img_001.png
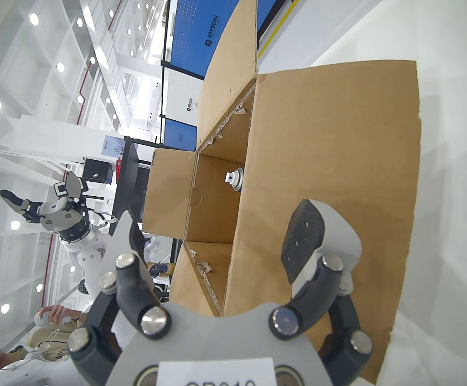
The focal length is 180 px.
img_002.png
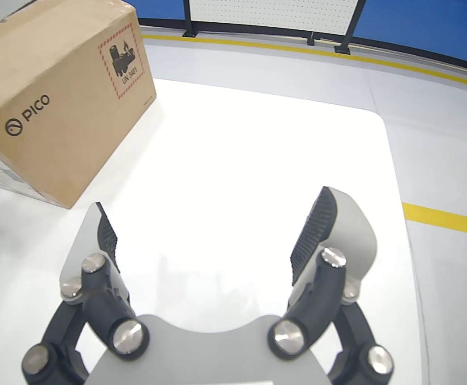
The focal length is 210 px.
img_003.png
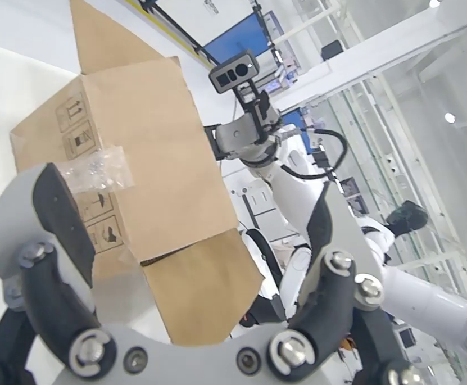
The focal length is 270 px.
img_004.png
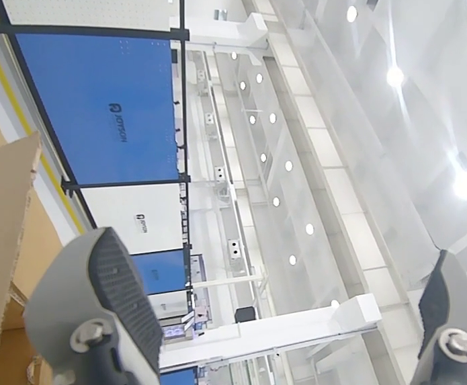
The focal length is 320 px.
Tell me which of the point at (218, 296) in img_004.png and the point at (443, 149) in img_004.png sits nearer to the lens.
the point at (443, 149) in img_004.png
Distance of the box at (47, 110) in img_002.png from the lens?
22.4 cm
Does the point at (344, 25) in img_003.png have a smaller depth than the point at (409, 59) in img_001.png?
no
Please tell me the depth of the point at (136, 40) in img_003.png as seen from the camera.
40.5 cm
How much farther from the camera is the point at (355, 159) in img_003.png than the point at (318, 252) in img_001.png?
689.8 cm
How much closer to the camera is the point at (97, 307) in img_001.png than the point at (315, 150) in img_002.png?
30.6 cm
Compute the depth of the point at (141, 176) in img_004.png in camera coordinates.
323.7 cm
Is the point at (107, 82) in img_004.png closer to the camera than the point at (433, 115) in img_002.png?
no
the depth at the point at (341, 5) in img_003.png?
552.5 cm
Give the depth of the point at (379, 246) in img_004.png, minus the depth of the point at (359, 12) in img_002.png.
397.4 cm
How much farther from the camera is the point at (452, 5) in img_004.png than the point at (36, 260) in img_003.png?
418.1 cm
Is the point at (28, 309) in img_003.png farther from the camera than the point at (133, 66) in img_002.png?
no
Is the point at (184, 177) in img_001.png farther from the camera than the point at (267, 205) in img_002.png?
yes
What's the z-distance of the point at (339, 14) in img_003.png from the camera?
570.6 cm
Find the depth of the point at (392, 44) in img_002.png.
180.4 cm
